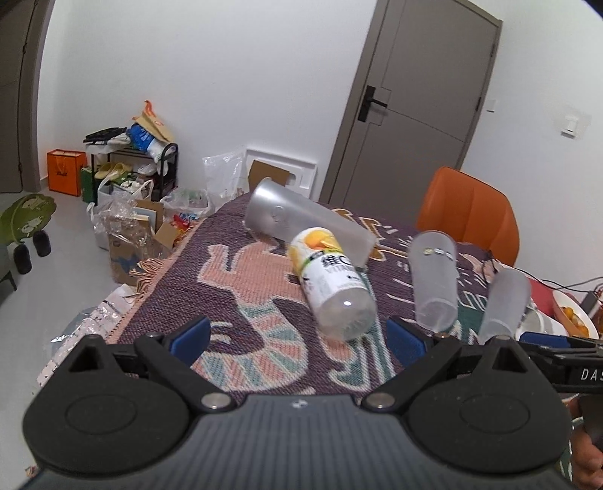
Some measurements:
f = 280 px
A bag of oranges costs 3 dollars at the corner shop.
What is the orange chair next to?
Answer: The orange chair is next to the table covered with a patterned cloth.
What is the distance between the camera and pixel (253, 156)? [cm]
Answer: 167.3 centimetres
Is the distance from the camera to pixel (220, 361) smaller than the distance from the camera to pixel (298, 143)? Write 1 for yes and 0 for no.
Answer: 1
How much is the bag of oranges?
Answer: 3 dollars
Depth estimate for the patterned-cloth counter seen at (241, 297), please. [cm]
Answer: 29.6 centimetres
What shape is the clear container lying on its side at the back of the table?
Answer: Roughly cylindrical
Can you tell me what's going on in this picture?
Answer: A black gripper with blue pads points toward a cloth-covered table holding a labelled bottle and several clear plastic containers, in a white-walled room with a grey door.
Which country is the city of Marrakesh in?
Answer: Marrakesh is in Morocco.
